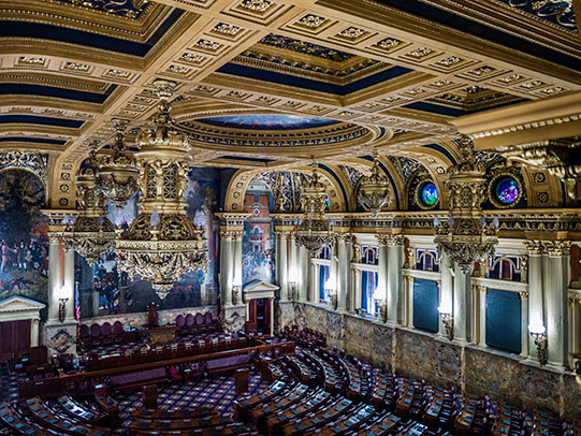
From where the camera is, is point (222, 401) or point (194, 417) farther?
point (222, 401)

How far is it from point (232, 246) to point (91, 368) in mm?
9605

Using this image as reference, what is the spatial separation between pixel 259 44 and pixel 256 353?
54.6 feet

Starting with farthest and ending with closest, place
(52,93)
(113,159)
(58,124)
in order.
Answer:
(58,124), (52,93), (113,159)

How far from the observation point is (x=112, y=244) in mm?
12470

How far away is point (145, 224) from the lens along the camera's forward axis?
19.6ft

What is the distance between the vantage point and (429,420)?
554 inches

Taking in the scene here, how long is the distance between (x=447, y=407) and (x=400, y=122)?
10062 millimetres

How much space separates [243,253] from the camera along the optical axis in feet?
85.2

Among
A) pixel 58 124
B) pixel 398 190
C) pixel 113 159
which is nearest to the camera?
pixel 113 159

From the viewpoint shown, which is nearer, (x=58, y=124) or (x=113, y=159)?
(x=113, y=159)

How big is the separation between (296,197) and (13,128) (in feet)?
56.3

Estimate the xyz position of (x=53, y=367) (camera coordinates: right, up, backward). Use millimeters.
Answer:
(-9586, -6049, -17502)

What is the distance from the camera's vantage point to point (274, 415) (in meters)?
14.1

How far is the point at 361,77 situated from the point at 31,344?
18044mm

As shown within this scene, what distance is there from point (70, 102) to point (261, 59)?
465cm

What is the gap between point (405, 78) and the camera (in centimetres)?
821

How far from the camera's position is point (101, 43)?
6.78m

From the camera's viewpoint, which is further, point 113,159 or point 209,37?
point 113,159

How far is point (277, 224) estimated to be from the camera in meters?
27.1

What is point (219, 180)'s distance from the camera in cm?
2507

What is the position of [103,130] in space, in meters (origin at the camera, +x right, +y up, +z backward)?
(-5.06, 2.37, -11.76)

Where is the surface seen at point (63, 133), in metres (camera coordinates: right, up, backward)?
(-6.53, 2.43, -12.50)
